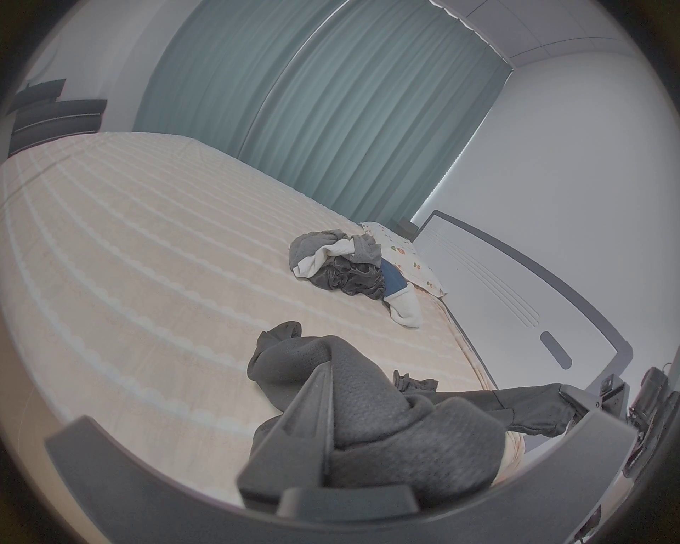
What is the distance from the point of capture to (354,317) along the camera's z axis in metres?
0.426

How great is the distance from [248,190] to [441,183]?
1598 millimetres

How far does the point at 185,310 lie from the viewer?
8.20 inches

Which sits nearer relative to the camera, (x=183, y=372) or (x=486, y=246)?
(x=183, y=372)

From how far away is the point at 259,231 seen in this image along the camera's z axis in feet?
1.596

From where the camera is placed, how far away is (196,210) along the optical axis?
387mm

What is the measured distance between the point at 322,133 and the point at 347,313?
5.138ft

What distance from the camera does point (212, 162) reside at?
765 mm

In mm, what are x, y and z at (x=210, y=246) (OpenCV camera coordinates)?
(-264, -53, 332)

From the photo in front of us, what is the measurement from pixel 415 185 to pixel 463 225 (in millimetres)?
788

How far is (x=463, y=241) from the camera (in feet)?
3.069

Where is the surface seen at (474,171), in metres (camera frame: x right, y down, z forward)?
(1.027, -0.759, 1.088)

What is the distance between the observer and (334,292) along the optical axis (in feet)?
1.524

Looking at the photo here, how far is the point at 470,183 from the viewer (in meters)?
1.092

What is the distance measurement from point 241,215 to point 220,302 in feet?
1.146

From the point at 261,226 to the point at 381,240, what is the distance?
68.9 centimetres

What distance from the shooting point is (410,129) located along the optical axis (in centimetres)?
129.6

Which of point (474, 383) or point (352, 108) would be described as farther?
point (352, 108)

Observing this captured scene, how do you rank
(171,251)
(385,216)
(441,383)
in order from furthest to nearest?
(385,216), (441,383), (171,251)

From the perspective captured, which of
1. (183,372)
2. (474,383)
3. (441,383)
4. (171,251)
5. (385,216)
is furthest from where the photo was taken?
(385,216)

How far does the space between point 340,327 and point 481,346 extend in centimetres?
63.6

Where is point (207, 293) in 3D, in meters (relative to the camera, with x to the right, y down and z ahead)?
(-0.207, 0.034, 0.253)

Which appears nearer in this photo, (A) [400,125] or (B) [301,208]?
(B) [301,208]
